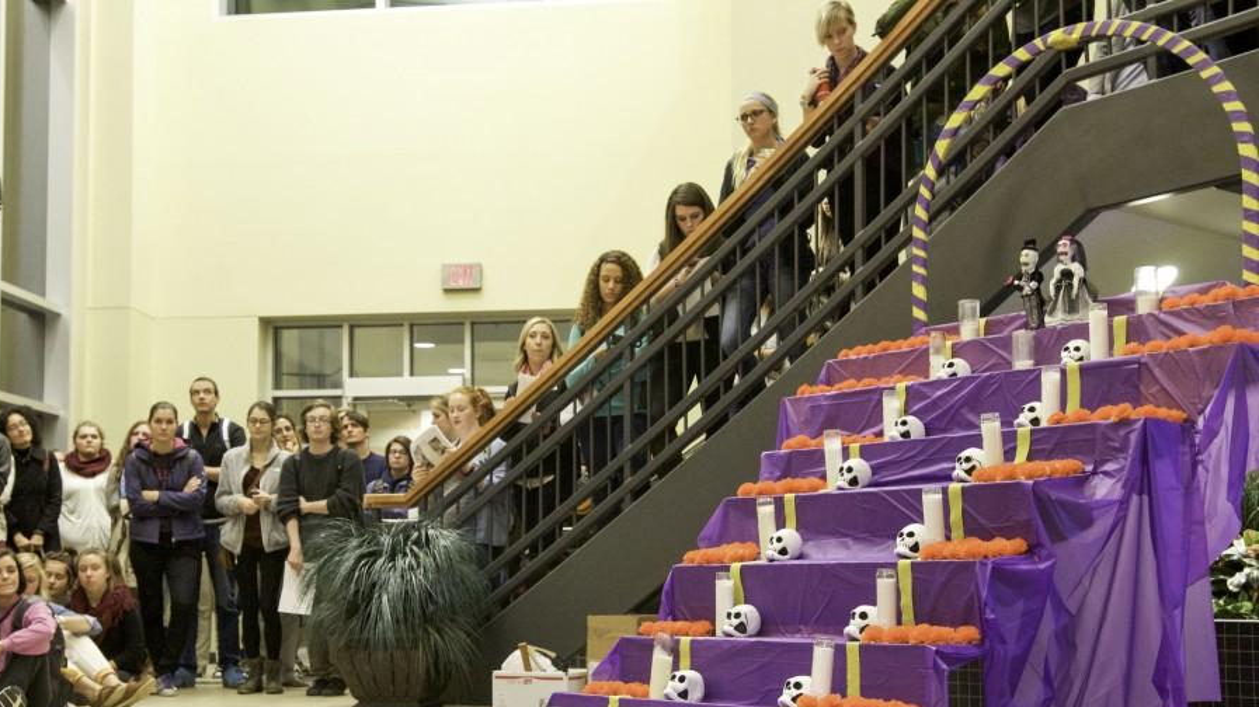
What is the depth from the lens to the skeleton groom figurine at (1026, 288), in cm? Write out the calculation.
Edges: (1024, 240), (1038, 328)
True size parallel to the image plane ≈ 34.7 cm
Size in the image = √((1038 − 1024)² + (328 − 240)²) = 89 px
Focal length ≈ 1610 px
Depth = focal length × true size ÷ size in the image = 1610 × 34.7 ÷ 89 = 627.7 cm
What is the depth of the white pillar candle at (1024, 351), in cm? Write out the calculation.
Edges: (1023, 329), (1022, 369)
True size parallel to the image plane ≈ 15.2 cm
Size in the image = √((1023 − 1022)² + (369 − 329)²) = 40 px
Depth = focal length × true size ÷ size in the image = 1610 × 15.2 ÷ 40 = 611.8 cm
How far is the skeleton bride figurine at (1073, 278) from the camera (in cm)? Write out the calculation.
Edges: (1072, 235), (1069, 321)
True size parallel to the image plane ≈ 32.9 cm
Size in the image = √((1072 − 1069)² + (321 − 235)²) = 86 px
Depth = focal length × true size ÷ size in the image = 1610 × 32.9 ÷ 86 = 615.9 cm
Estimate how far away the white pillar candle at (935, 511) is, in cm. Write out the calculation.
Edges: (932, 487), (935, 542)
True size parallel to the image plane ≈ 17.9 cm
Size in the image = √((935 − 932)² + (542 − 487)²) = 55 px
Depth = focal length × true size ÷ size in the image = 1610 × 17.9 ÷ 55 = 524.0 cm
